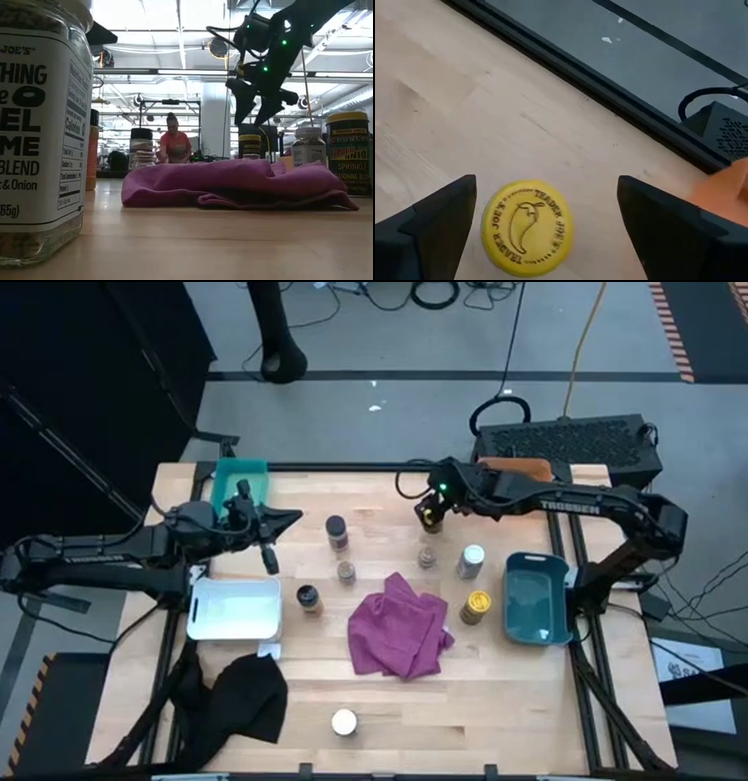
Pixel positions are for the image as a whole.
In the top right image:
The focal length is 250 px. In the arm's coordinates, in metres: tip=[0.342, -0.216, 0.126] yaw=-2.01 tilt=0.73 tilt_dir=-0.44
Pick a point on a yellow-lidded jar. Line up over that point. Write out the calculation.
Yellow-lidded jar: at (526, 228)
Going straight down, the gripper lands at: (543, 194)
Gap right in the picture ≈ -0.009 m
Gap up in the picture ≈ -0.016 m
Picture right, in the arm's axes = (cos(yaw), sin(yaw)) = (cos(-2.01), sin(-2.01)) = (-0.425, -0.905)
Picture up, in the arm's axes = (-sin(yaw), cos(yaw)) = (0.905, -0.425)
Move = gap right × picture right + gap up × picture up = -0.009 × (-0.425, -0.905) + (-0.016) × (0.905, -0.425) = (-0.011, 0.015) m
Target = tip + move = (0.342, -0.216) + (-0.011, 0.015) = (0.331, -0.201) m
Distance to move = √((-0.011)² + 0.015²) = 0.019 m
Lined up before the move (within 0.02 m)? 0.019 < 0.02, so yes
